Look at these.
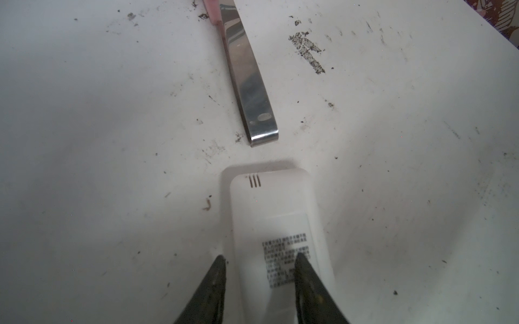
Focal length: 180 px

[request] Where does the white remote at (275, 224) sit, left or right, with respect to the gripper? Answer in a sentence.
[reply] The answer is right.
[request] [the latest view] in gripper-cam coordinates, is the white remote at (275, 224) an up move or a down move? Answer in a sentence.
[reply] I'd say up.
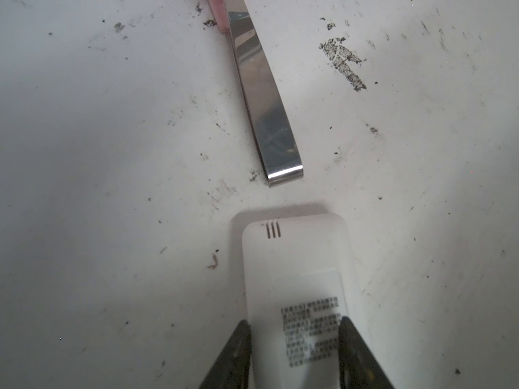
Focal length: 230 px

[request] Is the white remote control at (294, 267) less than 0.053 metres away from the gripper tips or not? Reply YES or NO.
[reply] YES
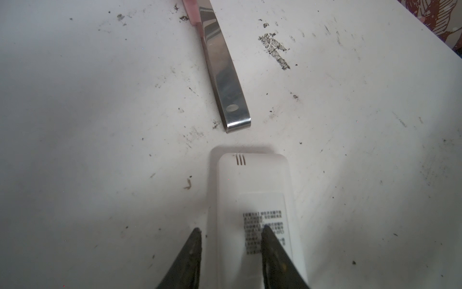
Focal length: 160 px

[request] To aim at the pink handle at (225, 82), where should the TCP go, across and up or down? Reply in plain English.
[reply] 0.00 metres to the left and 0.07 metres up, then it's aligned.
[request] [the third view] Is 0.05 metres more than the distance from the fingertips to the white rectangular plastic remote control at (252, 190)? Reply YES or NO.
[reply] YES
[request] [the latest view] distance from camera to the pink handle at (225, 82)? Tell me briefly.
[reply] 0.13 metres from the camera.
